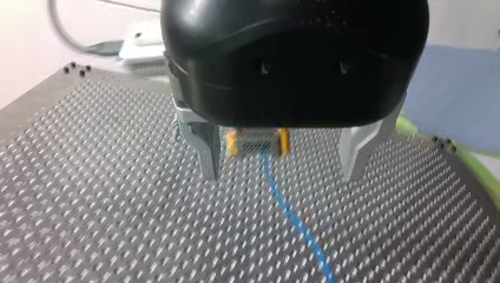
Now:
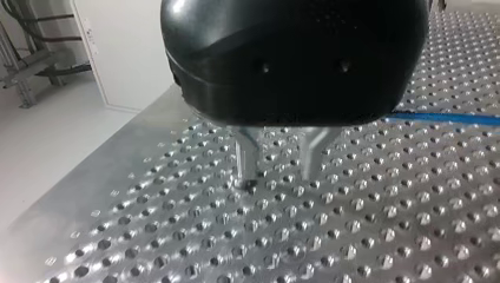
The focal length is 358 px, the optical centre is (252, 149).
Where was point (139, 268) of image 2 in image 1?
out of view
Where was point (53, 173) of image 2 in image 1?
out of view
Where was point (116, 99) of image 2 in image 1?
out of view
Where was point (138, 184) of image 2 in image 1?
out of view
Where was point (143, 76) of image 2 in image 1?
out of view
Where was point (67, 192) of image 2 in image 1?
out of view
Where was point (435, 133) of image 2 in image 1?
[137, 231]
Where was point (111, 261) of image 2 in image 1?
out of view
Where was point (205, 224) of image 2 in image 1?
out of view
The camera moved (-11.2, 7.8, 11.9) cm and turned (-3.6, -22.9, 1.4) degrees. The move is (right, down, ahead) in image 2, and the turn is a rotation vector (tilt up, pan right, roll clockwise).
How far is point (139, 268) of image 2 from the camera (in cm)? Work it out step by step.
In image 1: out of view, so can't triangulate
Depth ≈ 20.6 cm
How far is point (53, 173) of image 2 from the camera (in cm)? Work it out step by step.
In image 1: out of view, so can't triangulate
Depth ≈ 141.0 cm
